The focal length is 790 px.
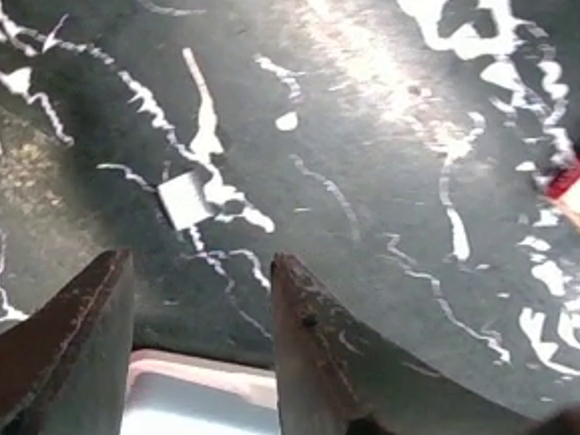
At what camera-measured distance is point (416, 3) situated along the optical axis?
243mm

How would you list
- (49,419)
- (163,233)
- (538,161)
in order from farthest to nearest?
(538,161), (163,233), (49,419)

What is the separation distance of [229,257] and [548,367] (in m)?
0.127

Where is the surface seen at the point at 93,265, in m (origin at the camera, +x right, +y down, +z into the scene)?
(-0.033, 0.008, 0.131)

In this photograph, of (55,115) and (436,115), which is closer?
(55,115)

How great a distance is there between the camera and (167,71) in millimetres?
232

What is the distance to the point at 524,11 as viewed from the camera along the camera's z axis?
25.1cm

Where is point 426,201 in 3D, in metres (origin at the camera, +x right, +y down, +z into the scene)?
(0.044, -0.006, 0.265)

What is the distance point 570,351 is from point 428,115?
107mm

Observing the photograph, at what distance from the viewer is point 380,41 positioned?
244 mm

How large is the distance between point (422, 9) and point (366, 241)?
0.077 metres

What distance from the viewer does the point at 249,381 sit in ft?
0.843

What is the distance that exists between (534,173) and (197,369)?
0.425ft

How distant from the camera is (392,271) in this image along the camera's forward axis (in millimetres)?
270

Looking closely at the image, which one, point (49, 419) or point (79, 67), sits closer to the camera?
point (49, 419)

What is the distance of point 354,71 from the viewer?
0.804 feet

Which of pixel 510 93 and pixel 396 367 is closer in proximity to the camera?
pixel 396 367

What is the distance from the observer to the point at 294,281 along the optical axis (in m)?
0.133

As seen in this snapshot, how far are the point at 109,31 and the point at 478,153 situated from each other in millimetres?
126

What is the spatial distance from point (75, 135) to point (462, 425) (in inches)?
7.24

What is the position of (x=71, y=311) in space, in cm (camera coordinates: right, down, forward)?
(-3.1, 1.3, 10.8)

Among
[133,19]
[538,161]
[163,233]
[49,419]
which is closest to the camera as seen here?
[49,419]

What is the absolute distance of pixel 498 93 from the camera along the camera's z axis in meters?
0.258
